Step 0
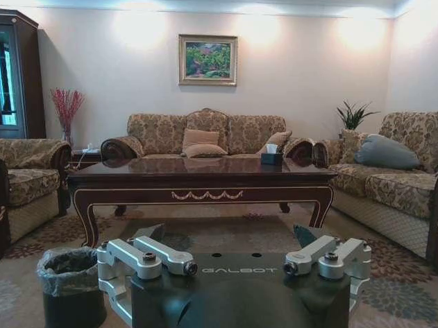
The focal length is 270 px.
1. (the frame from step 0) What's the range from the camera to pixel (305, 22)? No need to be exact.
about 3.8 m
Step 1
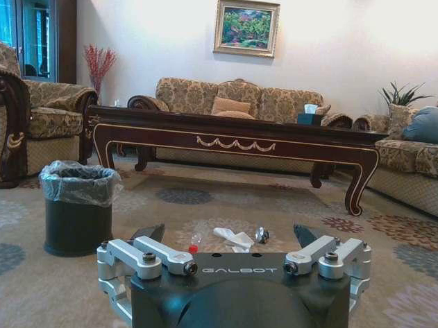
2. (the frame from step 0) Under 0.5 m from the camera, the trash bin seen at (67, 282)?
no
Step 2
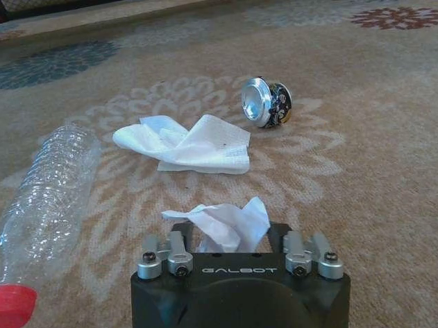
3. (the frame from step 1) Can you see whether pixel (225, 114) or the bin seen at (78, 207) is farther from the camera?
pixel (225, 114)
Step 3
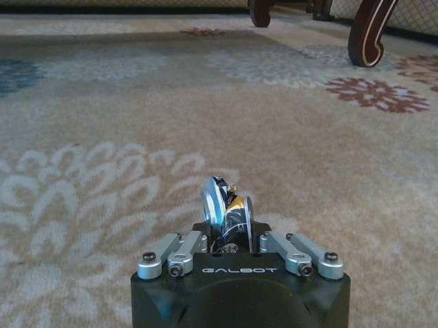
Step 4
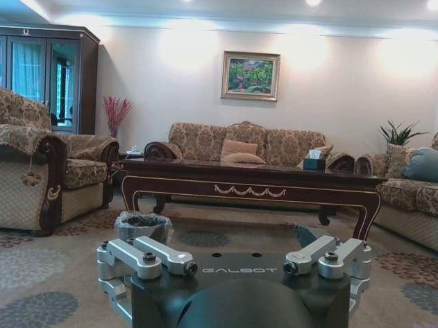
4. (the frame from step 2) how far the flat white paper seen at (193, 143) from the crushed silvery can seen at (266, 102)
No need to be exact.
about 0.1 m
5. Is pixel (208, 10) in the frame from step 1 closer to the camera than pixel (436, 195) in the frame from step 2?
no
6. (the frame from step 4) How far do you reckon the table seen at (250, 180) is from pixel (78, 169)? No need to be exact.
about 1.2 m
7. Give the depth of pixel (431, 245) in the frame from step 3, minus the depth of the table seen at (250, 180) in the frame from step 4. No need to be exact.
-1.5 m
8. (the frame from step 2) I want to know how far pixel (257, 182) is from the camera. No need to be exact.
about 0.3 m
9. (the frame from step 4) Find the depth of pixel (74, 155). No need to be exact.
about 2.4 m
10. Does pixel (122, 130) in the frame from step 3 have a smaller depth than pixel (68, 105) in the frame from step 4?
yes
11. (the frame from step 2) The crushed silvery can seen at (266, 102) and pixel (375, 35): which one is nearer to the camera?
the crushed silvery can seen at (266, 102)
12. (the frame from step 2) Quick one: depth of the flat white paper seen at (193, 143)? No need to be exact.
about 0.3 m
